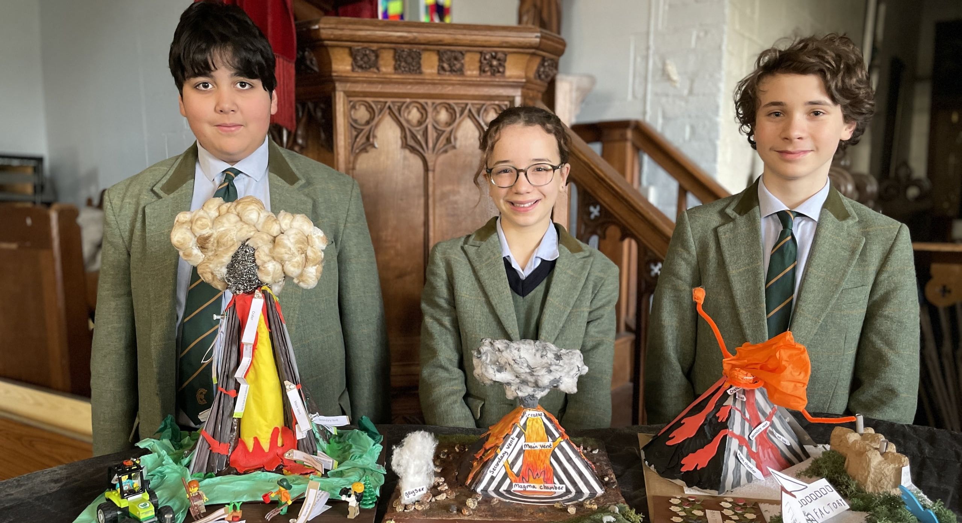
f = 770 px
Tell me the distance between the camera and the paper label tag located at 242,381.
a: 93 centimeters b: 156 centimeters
a

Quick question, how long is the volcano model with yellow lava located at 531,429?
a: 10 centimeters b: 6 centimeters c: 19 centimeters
c

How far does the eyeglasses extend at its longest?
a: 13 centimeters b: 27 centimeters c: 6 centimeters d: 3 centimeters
a

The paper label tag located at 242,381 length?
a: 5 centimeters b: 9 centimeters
b

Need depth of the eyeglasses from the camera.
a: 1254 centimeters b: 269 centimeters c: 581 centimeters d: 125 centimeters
d

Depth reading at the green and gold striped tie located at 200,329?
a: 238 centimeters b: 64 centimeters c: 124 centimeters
c

